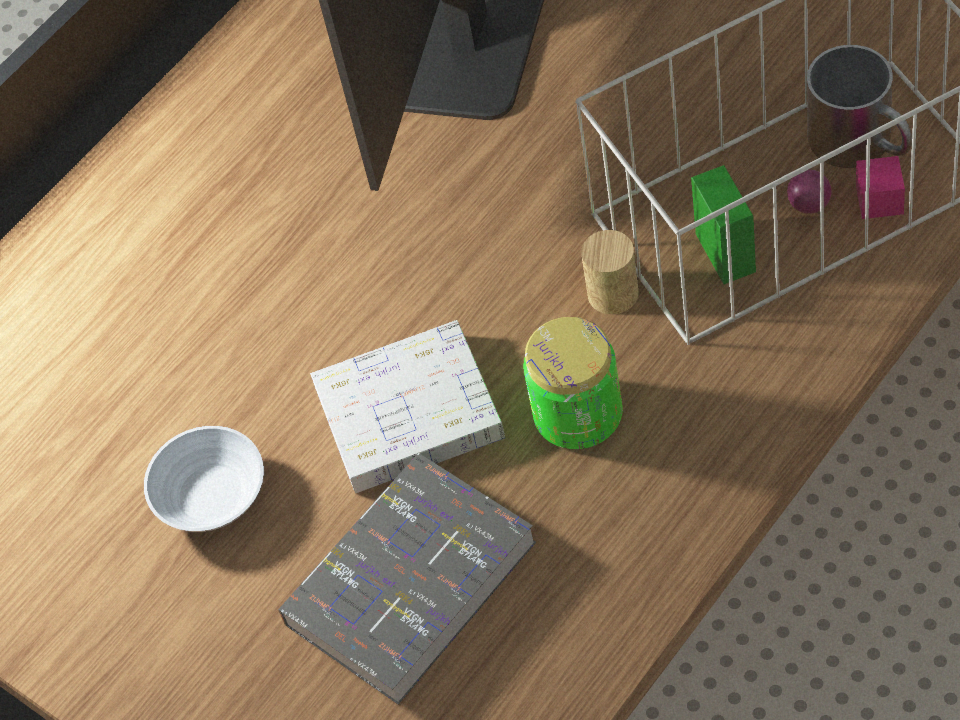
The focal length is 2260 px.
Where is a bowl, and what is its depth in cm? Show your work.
Pixel: (203, 478)
Endpoints: (145, 479), (262, 479)
Size in the image = 262 - 145 = 117 px
True size ~ 11.0 cm
Distance = focal length * true size / size in the image = 2260 * 11.0 / 117 = 212.5 cm
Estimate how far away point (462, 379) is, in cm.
212.0
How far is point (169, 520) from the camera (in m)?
2.080
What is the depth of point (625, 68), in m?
2.343
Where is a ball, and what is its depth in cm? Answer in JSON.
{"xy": [808, 191], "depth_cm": 217.7}
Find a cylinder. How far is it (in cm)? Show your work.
Pixel: (610, 271)
Endpoints: (604, 230), (615, 313)
Size in the image = sqrt((615 - 604)**2 + (313 - 230)**2) = 84 px
True size ~ 8.3 cm
Distance = focal length * true size / size in the image = 2260 * 8.3 / 84 = 223.3 cm
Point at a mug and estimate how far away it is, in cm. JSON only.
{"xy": [852, 88], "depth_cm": 225.3}
